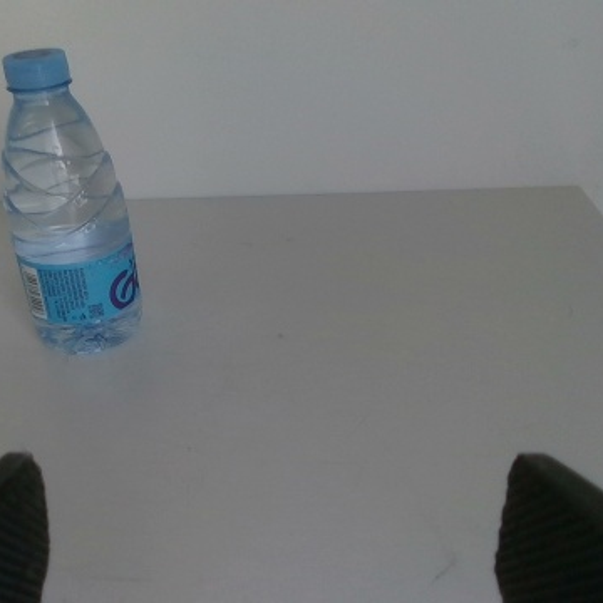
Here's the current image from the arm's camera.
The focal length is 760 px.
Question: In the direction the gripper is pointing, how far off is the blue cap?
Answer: Estimated 277 millimetres.

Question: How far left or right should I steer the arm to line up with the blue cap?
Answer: 102 millimetres to the left, approximately.

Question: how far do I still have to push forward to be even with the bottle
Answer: Estimated 275 millimetres.

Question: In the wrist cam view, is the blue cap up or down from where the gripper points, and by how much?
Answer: Approximately 53 millimetres up.

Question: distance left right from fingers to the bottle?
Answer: Probably 93 millimetres to the left.

